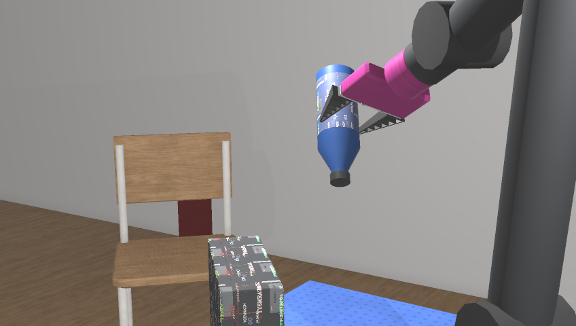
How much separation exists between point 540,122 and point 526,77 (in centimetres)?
4.1

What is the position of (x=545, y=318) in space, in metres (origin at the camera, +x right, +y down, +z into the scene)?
(0.244, 0.148, 0.627)

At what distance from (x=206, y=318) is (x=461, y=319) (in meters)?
2.30

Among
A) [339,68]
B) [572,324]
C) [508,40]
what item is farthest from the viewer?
[339,68]

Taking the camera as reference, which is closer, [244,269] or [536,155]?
[536,155]

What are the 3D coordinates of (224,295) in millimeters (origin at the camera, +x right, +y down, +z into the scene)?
(-57, 118, 590)

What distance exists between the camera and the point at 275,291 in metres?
0.60

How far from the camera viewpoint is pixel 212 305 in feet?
2.30

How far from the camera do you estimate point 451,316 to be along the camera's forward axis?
1.04m

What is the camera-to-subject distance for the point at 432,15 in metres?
0.81

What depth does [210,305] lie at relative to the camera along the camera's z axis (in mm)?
740

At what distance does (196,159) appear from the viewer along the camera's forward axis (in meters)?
2.41

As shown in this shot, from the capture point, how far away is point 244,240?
0.74 m

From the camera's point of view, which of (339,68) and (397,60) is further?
(339,68)

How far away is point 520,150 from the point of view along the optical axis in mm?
594

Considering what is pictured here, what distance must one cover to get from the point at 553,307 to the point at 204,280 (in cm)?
156.4

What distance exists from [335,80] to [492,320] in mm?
501
